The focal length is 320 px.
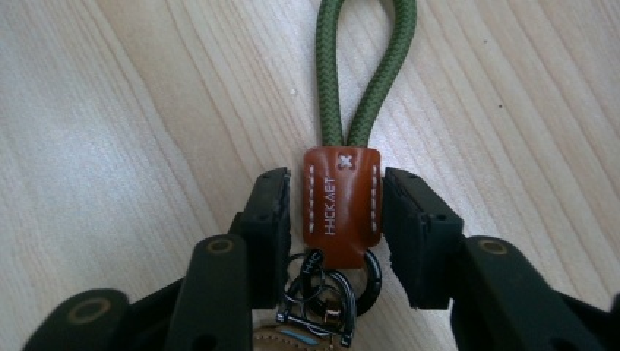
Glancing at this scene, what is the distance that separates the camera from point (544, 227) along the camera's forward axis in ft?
0.366

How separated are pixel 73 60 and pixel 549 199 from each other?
0.576 feet

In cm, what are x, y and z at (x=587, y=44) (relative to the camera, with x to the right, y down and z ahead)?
(10.1, -4.8, 11.4)

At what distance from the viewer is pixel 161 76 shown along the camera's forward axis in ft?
0.366

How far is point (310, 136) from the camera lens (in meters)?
0.112

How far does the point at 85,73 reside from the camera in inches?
4.38

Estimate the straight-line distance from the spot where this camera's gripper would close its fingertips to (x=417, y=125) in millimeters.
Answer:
40

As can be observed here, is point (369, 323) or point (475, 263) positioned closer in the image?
point (475, 263)

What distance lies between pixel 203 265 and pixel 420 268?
1.84 inches

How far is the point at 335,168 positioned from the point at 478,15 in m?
0.079

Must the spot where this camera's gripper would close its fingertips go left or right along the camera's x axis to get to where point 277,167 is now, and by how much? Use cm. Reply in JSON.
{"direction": "left", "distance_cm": 2.0}

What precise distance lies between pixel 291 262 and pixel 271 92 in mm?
60

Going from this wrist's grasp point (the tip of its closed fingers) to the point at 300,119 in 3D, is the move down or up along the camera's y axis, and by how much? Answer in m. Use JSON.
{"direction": "up", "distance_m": 0.028}

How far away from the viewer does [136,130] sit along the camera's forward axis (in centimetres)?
11.1

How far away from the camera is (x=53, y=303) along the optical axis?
0.108 m

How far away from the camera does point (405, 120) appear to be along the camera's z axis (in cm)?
11.2

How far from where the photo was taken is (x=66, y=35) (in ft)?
0.366

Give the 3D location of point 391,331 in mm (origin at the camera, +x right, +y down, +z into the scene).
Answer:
(29, 54, 109)

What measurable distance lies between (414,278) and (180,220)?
0.257 feet

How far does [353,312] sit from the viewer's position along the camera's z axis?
0.333ft

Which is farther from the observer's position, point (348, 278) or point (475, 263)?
point (348, 278)

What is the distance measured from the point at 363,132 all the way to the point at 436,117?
3.3cm

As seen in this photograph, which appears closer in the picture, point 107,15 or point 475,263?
point 475,263

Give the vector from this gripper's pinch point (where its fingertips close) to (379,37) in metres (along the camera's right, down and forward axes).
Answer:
(0.016, -0.058, 0.001)

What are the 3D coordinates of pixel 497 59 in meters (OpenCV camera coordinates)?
(0.068, -0.042, 0.114)
